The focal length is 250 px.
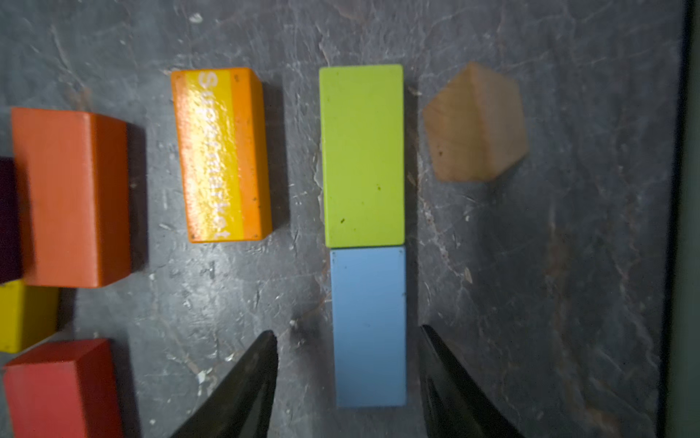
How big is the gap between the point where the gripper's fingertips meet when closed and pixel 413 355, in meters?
0.04

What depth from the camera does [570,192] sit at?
0.342ft

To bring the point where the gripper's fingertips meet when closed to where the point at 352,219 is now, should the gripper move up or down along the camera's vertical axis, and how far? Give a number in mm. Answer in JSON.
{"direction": "up", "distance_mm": 48}

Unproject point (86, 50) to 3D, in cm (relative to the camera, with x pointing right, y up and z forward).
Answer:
(-10.2, 6.0, 9.7)

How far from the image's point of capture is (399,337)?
0.308ft

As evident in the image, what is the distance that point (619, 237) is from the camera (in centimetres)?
10.6

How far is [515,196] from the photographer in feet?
0.34

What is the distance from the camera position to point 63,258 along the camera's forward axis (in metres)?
0.09

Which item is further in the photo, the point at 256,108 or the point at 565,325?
the point at 565,325

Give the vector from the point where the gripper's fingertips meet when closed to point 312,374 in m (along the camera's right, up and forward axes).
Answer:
(-0.015, -0.018, 0.016)

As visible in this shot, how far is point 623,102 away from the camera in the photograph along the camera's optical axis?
0.10 m

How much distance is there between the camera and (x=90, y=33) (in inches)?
3.78

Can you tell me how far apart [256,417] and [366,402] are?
42mm

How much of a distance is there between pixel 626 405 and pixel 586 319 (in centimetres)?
4.5

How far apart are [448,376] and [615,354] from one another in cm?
10.4

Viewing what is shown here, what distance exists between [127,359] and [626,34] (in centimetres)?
24.6

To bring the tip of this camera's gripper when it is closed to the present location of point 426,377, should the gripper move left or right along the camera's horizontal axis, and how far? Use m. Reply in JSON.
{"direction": "right", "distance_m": 0.028}

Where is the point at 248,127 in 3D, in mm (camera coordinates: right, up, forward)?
(-34, 28, 87)

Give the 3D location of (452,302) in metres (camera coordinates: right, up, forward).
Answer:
(0.048, -0.037, 0.108)

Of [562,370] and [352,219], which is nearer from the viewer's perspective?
[352,219]

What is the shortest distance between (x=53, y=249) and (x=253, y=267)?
70 millimetres

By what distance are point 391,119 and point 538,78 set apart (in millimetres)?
67

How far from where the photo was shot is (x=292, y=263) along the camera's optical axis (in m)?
0.11

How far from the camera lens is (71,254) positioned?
90 millimetres

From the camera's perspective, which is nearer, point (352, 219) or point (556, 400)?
point (352, 219)
